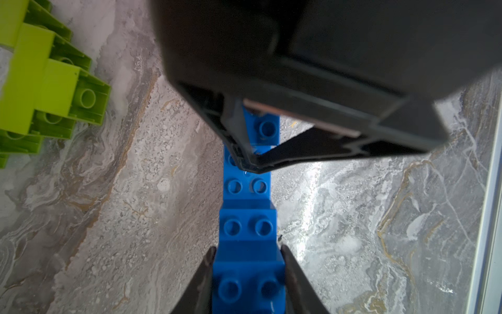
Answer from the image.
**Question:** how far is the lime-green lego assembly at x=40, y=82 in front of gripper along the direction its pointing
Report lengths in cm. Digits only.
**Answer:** 5.5

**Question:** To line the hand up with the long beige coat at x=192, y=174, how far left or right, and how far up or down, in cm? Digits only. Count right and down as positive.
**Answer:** Can't see any long beige coat

